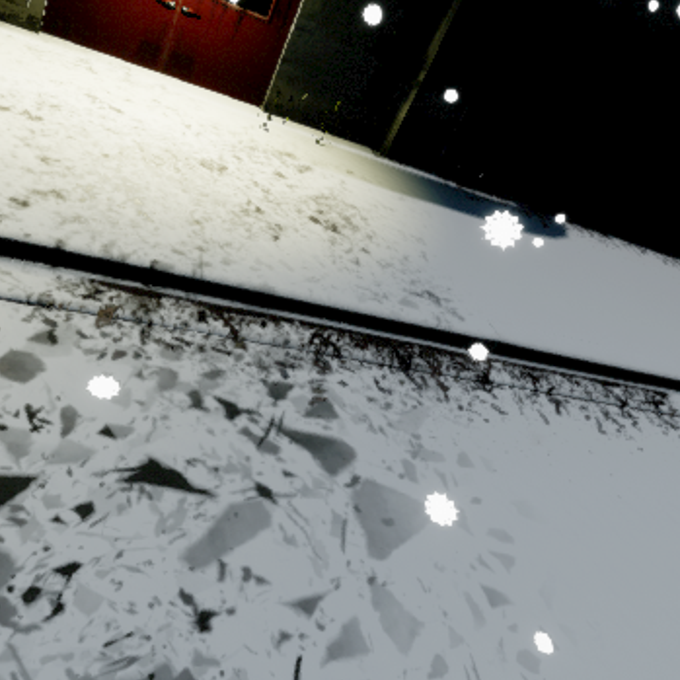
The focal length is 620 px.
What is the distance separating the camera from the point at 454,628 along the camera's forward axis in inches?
155

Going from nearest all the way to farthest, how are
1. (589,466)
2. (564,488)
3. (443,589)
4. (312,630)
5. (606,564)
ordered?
(312,630) → (443,589) → (606,564) → (564,488) → (589,466)

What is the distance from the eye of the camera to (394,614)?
12.6 ft

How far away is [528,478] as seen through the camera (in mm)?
5335

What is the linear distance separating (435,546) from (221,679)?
1680 millimetres

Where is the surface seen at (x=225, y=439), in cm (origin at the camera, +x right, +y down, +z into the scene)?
(-75, 64, 433)

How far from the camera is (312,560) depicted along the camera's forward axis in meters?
3.91

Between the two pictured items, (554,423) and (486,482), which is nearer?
(486,482)

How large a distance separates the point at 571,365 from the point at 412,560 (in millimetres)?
3700

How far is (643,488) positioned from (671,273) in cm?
703

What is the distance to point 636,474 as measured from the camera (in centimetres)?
606

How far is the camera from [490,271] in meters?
7.81

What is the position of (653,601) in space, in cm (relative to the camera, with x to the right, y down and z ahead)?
(237, 193, 483)

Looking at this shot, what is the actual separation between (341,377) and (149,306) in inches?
65.3

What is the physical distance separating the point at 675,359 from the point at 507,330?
302cm

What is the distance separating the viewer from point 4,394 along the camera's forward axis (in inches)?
154

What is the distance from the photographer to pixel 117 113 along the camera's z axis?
6.92m

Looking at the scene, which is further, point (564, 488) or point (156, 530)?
point (564, 488)

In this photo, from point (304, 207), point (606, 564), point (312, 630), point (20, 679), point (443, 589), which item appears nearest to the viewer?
point (20, 679)

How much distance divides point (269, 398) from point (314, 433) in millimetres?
429

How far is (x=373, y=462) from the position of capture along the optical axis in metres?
4.73

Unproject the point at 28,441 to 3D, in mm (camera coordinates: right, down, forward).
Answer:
(-1755, 547, 3742)

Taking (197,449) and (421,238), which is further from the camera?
(421,238)
